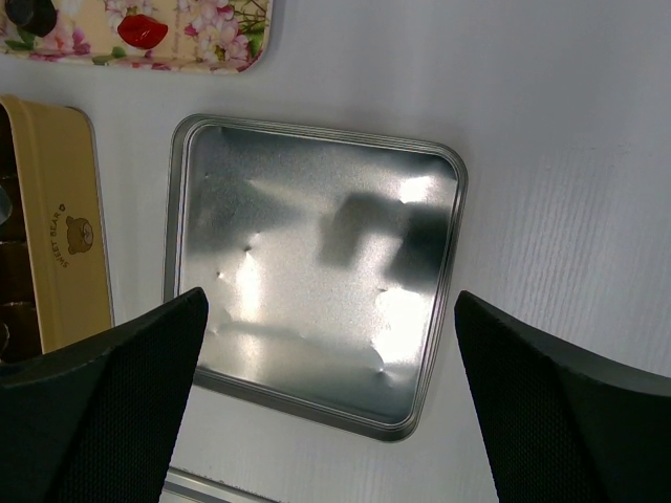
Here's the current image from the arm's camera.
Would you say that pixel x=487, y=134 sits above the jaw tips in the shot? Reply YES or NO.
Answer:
YES.
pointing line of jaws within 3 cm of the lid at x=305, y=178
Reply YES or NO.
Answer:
NO.
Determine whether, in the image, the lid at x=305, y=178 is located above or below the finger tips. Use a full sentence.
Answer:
The lid at x=305, y=178 appears above the finger tips in the image.
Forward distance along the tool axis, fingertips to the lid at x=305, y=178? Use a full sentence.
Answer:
Ignoring sideways offset, the lid at x=305, y=178 is ahead of the fingertips along the gripper's axis by 11.6 cm.
